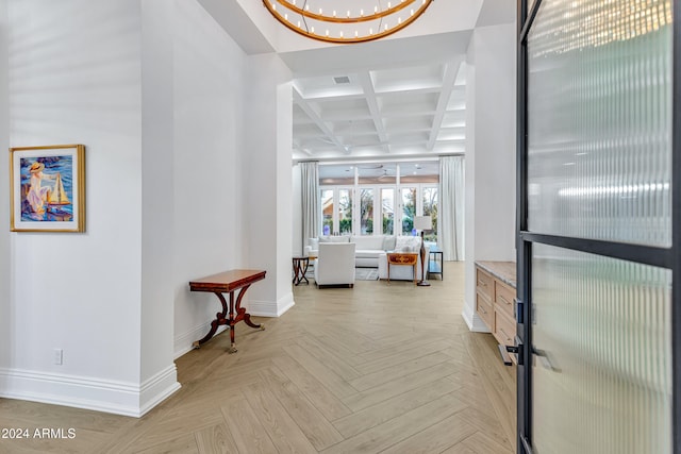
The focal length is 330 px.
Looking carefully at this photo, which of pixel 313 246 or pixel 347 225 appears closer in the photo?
pixel 313 246

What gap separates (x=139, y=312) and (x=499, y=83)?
4245 mm

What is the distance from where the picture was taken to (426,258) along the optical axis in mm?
6953

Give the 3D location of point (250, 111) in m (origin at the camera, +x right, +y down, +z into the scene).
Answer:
(-1.22, -1.57, 4.49)

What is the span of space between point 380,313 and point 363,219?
6483 millimetres

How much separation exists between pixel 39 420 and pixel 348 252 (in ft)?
15.0

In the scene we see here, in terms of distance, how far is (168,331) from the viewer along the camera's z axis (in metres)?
2.52

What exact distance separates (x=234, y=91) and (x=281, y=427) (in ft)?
12.5

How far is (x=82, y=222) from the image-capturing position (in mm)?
2283

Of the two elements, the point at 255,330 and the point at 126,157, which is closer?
the point at 126,157

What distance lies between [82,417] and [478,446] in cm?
249

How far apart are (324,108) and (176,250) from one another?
4610 millimetres

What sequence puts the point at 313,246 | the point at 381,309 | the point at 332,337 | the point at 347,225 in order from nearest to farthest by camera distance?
1. the point at 332,337
2. the point at 381,309
3. the point at 313,246
4. the point at 347,225

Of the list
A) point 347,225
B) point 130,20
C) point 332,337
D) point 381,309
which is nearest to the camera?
point 130,20

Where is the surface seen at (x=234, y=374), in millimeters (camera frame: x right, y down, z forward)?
(-886, 1237, 2770)

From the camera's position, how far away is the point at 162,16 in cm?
241

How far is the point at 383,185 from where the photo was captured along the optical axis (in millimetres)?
10750

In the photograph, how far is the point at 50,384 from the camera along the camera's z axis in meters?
2.35

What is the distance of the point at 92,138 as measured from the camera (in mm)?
2283

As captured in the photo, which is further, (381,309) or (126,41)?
(381,309)

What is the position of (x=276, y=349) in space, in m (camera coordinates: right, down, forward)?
(-0.64, 1.22, 3.30)

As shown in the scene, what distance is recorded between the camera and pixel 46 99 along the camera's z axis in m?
2.36

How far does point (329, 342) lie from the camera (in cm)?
346
